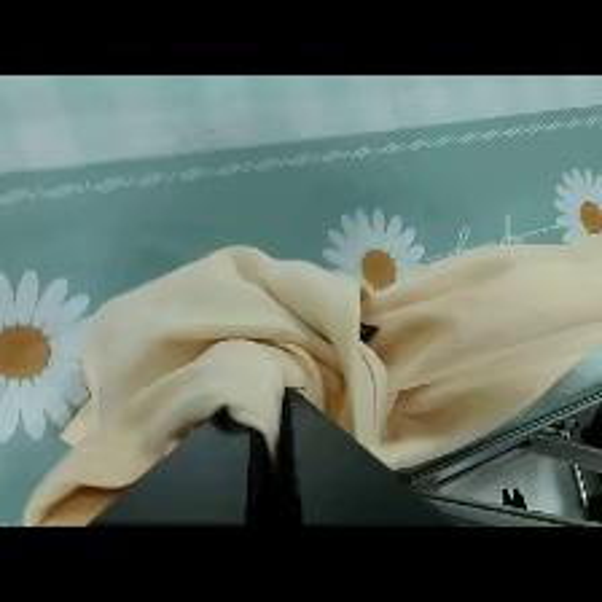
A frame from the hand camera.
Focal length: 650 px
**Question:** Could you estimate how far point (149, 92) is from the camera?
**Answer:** ~51.8 cm

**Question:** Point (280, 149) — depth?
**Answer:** ~56.3 cm

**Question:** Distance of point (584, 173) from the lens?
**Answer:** ~74.0 cm

